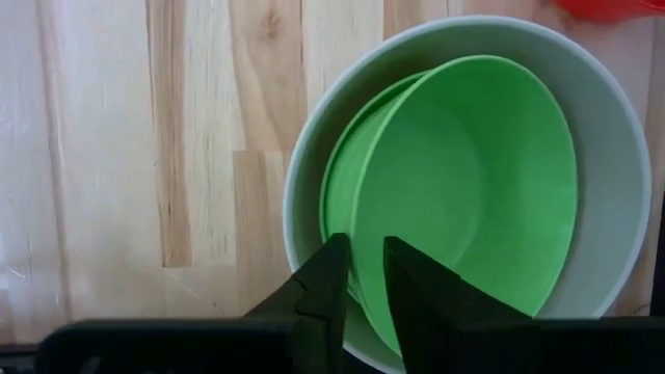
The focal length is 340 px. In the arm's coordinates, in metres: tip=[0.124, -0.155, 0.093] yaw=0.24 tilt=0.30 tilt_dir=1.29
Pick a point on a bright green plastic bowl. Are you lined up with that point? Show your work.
Bright green plastic bowl: pixel (468, 197)
Going straight down, the gripper lands at: (329, 209)
Error right in the image ~ 0.061 m
Error up in the image ~ 0.011 m
Image right, in the arm's axes = (cos(yaw), sin(yaw)) = (cos(0.24), sin(0.24)) = (0.971, 0.238)
Image up, in the arm's axes = (-sin(yaw), cos(yaw)) = (-0.238, 0.971)
Move = error right * image right + error up * image up = 0.061 * (0.971, 0.238) + 0.011 * (-0.238, 0.971) = (0.057, 0.025) m
Goal = tip + move = (0.124, -0.155) + (0.057, 0.025) = (0.181, -0.130) m
Length of the move = sqrt(0.057**2 + 0.025**2) = 0.062 m
Lined up (within 0.02 m)? 0.062 >= 0.02, so no
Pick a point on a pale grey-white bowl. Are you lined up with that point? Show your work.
Pale grey-white bowl: pixel (613, 156)
Going straight down, the gripper lands at: (329, 209)
Error right in the image ~ 0.123 m
Error up in the image ~ 0.031 m
Image right, in the arm's axes = (cos(yaw), sin(yaw)) = (cos(0.24), sin(0.24)) = (0.971, 0.238)
Image up, in the arm's axes = (-sin(yaw), cos(yaw)) = (-0.238, 0.971)
Move = error right * image right + error up * image up = 0.123 * (0.971, 0.238) + 0.031 * (-0.238, 0.971) = (0.112, 0.059) m
Goal = tip + move = (0.124, -0.155) + (0.112, 0.059) = (0.236, -0.096) m
Length of the move = sqrt(0.112**2 + 0.059**2) = 0.127 m
Lined up (within 0.02 m)? 0.127 >= 0.02, so no
